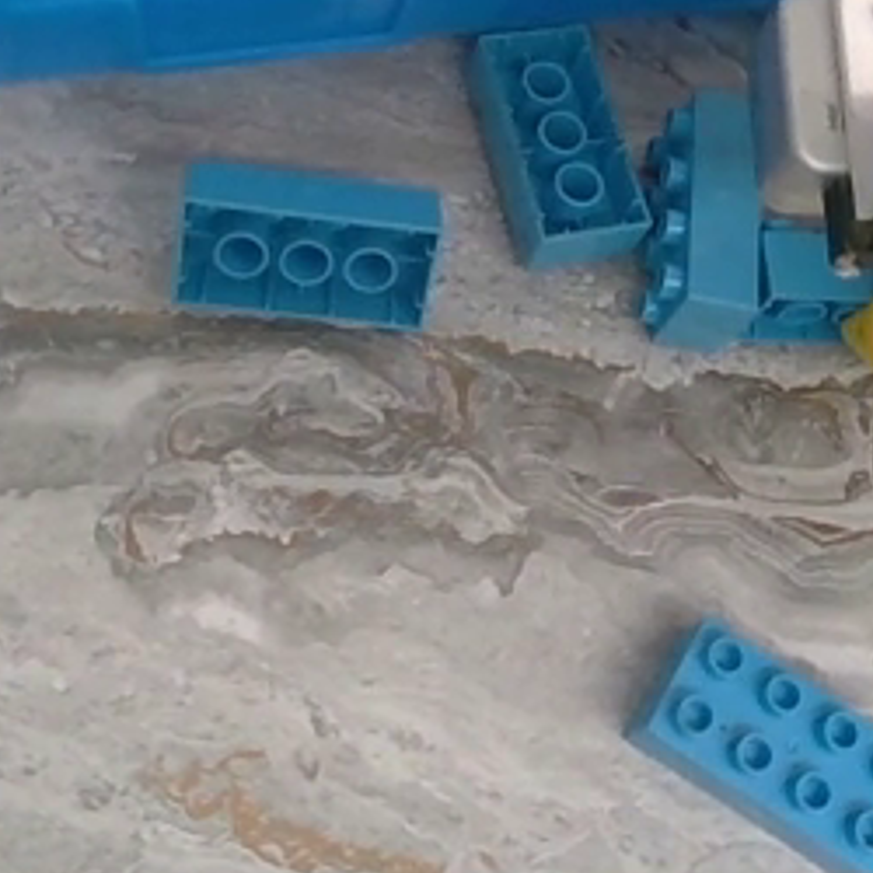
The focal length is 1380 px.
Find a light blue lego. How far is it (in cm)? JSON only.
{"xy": [735, 717], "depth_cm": 32.1}
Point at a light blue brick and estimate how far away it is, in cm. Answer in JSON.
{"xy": [570, 193], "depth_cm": 37.0}
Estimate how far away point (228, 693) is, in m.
0.318
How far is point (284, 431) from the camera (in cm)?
34.5
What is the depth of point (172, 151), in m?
0.369
